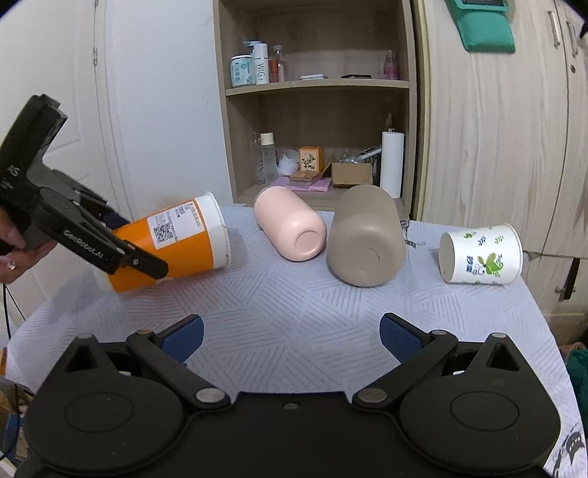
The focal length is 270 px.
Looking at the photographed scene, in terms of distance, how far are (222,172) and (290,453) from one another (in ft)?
3.836

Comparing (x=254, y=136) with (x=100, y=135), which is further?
(x=100, y=135)

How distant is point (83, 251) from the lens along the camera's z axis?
13.8 cm

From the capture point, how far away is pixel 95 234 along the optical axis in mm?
149

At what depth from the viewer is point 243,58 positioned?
0.561 metres

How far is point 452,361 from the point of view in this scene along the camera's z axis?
0.076 meters

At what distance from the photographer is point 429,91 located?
1.426 ft

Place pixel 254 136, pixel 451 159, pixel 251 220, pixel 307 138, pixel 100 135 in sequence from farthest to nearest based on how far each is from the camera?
pixel 100 135, pixel 307 138, pixel 254 136, pixel 451 159, pixel 251 220

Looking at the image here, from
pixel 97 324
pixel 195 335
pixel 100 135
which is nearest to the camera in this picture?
pixel 195 335

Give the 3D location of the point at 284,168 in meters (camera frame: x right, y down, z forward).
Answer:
(-0.018, -0.272, 0.847)

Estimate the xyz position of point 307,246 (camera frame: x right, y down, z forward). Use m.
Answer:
(0.019, -0.008, 0.288)

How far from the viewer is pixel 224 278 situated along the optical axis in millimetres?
284

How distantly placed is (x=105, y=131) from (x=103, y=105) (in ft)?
0.447

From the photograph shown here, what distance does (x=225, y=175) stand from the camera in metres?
1.113

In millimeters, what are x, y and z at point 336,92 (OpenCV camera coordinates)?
(151, -522, 762)

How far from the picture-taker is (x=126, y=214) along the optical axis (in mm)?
1281

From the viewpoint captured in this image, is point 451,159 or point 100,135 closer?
point 451,159

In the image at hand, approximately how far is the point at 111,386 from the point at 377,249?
216 millimetres

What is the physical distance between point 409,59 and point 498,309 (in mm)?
540

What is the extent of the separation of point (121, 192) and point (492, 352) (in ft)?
5.049

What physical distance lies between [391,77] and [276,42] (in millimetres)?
396

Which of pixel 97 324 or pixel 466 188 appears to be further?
pixel 466 188

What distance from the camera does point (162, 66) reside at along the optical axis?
906mm
